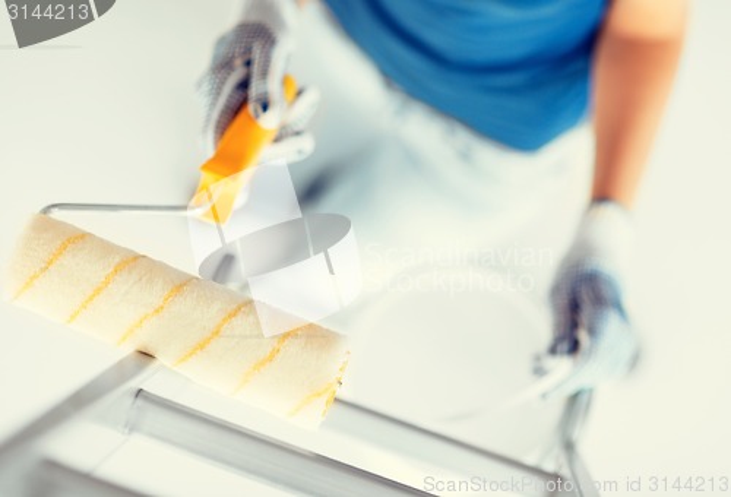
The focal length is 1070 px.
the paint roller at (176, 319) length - 228mm.
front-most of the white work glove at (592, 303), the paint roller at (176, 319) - The paint roller.
